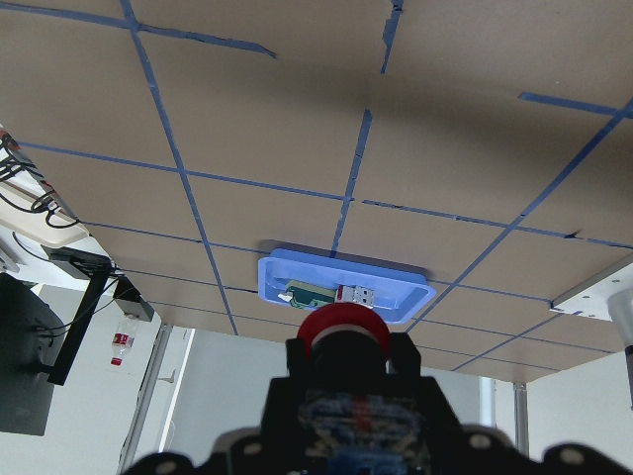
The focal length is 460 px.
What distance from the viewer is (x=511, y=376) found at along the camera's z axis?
4.875 ft

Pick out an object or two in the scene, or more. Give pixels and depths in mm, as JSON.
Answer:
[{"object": "red cap", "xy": [341, 327], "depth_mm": 184}]

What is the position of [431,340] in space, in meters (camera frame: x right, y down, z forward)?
(0.299, 0.290, 1.246)

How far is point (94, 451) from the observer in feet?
6.767

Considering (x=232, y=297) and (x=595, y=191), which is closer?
(x=595, y=191)

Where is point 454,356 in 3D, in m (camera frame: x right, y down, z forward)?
(0.393, 0.363, 1.357)

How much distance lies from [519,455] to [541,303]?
877 millimetres

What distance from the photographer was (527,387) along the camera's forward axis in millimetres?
1695

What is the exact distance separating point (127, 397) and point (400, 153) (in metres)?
2.078

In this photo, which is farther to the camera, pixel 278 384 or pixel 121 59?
pixel 121 59

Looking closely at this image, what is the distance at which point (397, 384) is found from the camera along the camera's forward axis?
150 millimetres

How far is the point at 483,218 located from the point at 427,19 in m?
0.337

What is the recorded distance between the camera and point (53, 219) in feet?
3.224

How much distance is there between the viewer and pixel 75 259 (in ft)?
4.137

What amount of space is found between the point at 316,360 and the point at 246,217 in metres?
0.595

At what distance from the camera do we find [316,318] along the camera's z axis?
0.198 metres

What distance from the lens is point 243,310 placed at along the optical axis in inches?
48.54

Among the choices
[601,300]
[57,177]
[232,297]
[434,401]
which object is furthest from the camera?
[232,297]
